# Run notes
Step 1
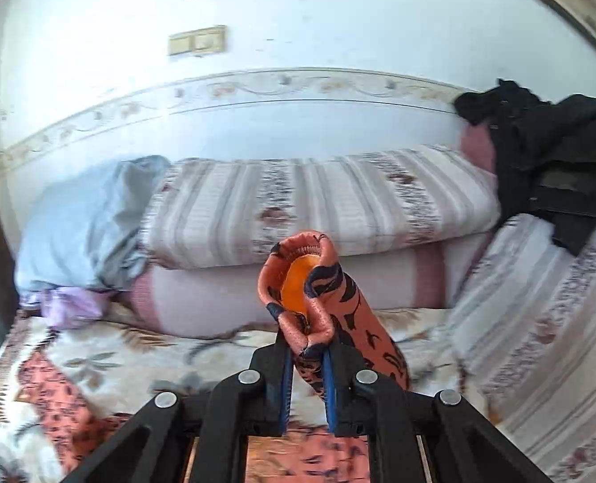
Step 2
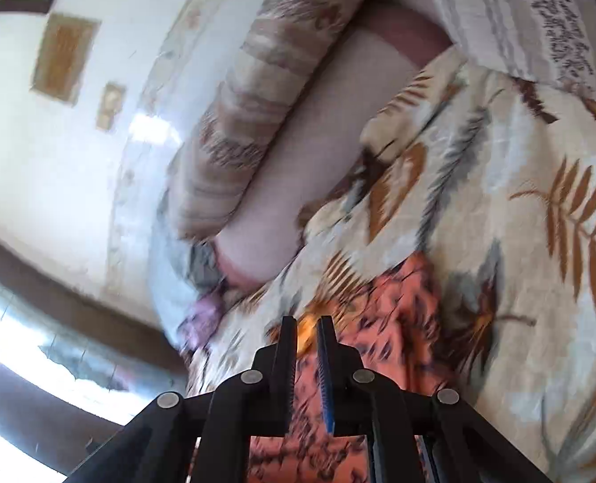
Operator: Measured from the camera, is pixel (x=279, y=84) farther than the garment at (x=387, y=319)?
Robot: Yes.
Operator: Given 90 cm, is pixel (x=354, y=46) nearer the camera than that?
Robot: Yes.
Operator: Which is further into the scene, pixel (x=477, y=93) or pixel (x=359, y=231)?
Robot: It would be pixel (x=359, y=231).
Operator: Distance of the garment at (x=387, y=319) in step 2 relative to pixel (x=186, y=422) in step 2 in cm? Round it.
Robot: Around 26 cm.
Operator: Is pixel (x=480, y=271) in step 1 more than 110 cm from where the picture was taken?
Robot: No.
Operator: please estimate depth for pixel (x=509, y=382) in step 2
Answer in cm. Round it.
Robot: Somewhere near 15 cm.
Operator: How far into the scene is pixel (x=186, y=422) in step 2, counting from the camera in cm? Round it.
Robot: I'd say 6 cm.
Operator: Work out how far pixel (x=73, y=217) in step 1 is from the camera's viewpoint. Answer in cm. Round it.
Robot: Around 61 cm.
